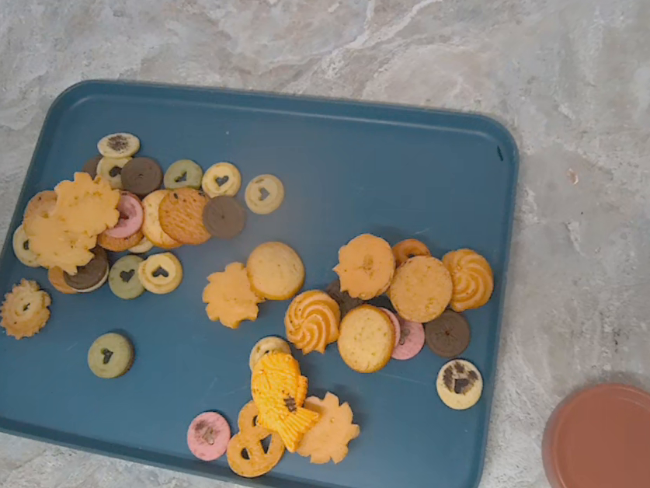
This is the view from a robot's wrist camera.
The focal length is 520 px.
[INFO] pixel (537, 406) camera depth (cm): 32.5
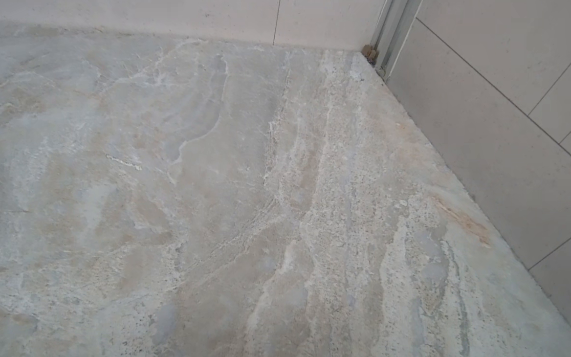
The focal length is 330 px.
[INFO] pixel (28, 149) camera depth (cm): 22.9
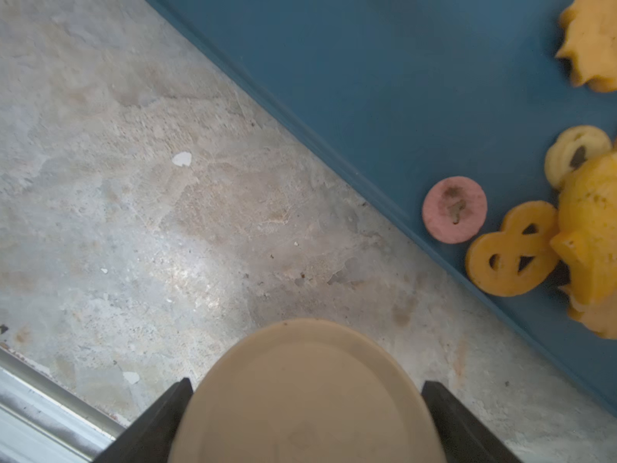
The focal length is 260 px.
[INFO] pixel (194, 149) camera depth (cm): 12.9
